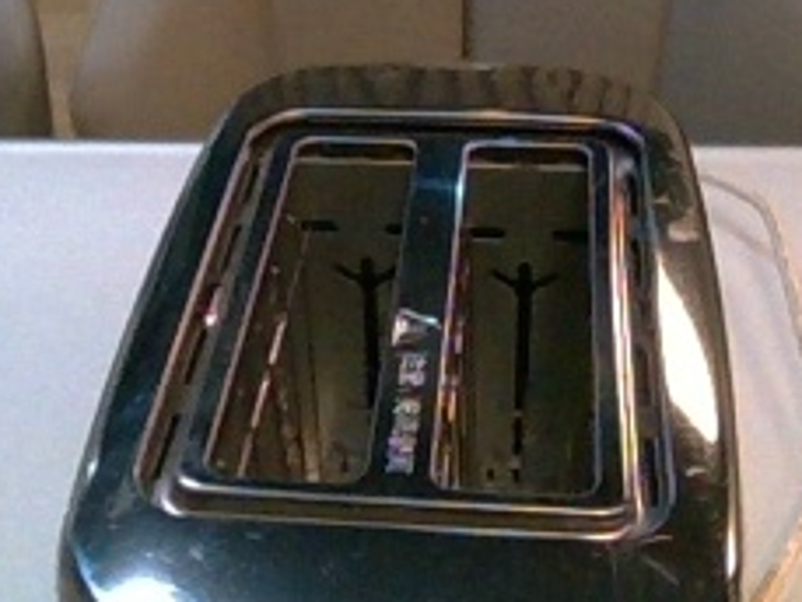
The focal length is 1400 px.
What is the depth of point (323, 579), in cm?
28.8
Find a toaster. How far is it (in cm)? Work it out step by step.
Pixel: (404, 568)
Edges: (64, 526), (740, 526)
Span in pixels = 740 - 64 = 676 px
True span: about 14.8 cm
Depth = focal length * true span / span in pixels = 1400 * 14.8 / 676 = 30.7 cm
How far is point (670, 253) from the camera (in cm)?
38.5
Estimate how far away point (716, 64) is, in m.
0.890
